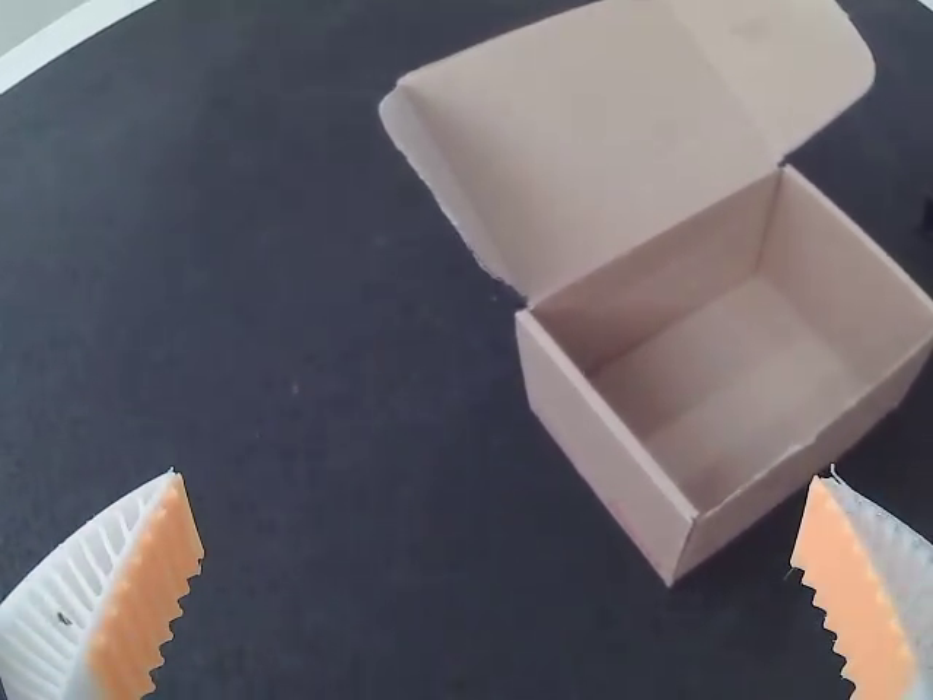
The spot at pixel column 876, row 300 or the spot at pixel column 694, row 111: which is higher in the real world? The one that's higher is the spot at pixel column 694, row 111.
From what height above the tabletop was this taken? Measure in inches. The lens's height over the tabletop is 15.0 inches.
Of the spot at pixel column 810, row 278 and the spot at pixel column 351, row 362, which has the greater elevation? The one that's higher is the spot at pixel column 810, row 278.
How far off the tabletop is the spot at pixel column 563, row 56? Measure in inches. Measured up from the tabletop, the spot at pixel column 563, row 56 is at 5.6 inches.
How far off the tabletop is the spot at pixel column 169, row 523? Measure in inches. Relative to the tabletop, the height of the spot at pixel column 169, row 523 is 10.8 inches.
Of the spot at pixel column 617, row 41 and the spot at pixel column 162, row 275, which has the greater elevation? The one that's higher is the spot at pixel column 617, row 41.
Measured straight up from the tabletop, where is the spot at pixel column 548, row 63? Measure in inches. Measured up from the tabletop, the spot at pixel column 548, row 63 is at 5.6 inches.
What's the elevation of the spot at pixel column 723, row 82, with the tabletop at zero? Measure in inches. Relative to the tabletop, the height of the spot at pixel column 723, row 82 is 4.7 inches.
